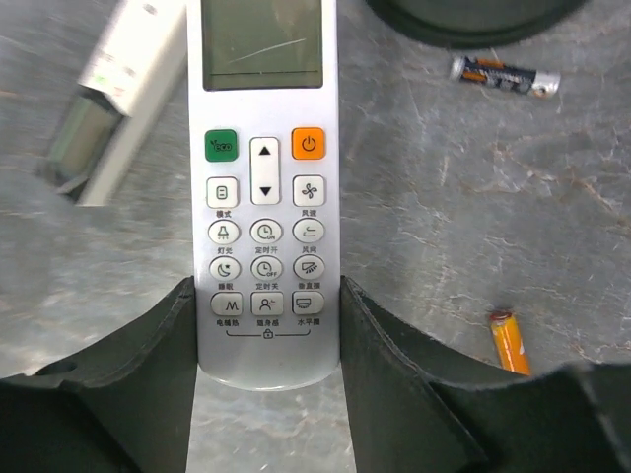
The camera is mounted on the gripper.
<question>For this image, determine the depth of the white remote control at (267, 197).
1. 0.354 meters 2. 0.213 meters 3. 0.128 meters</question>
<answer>3.</answer>
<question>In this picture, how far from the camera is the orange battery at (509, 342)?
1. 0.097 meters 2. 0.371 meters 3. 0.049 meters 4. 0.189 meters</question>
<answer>4.</answer>
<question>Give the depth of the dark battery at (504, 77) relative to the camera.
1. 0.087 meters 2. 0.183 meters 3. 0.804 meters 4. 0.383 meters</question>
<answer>2.</answer>
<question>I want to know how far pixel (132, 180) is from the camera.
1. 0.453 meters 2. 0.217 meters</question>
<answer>2.</answer>
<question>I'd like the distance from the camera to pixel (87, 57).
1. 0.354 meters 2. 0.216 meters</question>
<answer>2.</answer>
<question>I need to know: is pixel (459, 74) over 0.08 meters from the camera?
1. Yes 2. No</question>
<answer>1.</answer>
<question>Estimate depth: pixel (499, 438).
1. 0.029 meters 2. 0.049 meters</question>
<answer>2.</answer>
